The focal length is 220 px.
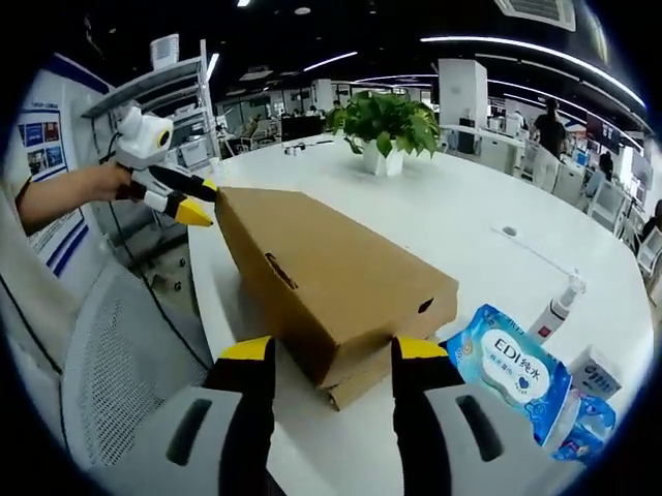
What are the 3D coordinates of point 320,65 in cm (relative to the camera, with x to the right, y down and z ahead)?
(-34.0, -511.9, 467.9)

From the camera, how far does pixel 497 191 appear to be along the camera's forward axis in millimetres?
561

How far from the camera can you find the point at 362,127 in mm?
583

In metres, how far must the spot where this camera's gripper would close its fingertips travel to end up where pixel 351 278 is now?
0.035

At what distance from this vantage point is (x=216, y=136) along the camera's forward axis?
5.605 feet

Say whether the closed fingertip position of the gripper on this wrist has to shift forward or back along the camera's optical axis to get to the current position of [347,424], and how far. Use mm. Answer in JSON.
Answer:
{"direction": "forward", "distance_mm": 32}

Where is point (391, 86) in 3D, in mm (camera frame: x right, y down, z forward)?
(1829, -4866, 5230)

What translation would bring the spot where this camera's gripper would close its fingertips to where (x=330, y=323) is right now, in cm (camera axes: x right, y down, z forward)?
(-1.2, -1.8, -3.1)

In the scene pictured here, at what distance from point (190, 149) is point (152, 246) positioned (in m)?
1.094

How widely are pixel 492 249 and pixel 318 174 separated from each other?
61.9 centimetres

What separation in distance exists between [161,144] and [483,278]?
52.6cm

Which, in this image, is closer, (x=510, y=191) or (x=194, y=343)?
(x=194, y=343)

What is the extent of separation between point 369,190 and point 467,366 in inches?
20.40

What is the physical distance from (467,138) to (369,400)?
5131mm

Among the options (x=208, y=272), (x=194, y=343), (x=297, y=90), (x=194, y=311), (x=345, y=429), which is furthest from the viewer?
(x=297, y=90)

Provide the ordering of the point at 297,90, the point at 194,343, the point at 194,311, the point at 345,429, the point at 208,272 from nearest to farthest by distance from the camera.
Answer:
the point at 345,429, the point at 194,343, the point at 208,272, the point at 194,311, the point at 297,90

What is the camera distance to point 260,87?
16.462 ft

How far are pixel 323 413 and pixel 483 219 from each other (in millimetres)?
512

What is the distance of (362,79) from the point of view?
17.489 feet

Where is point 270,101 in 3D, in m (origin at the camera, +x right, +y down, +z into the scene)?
(-1.857, -4.307, 5.372)

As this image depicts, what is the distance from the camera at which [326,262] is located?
0.467ft

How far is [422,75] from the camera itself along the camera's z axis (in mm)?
4288

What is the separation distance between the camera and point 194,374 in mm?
192

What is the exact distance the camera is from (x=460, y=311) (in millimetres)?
252

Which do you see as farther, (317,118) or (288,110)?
(288,110)

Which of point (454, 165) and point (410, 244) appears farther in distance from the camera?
point (454, 165)

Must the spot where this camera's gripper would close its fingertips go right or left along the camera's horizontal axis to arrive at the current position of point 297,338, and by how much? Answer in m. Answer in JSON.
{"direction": "left", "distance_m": 0.031}
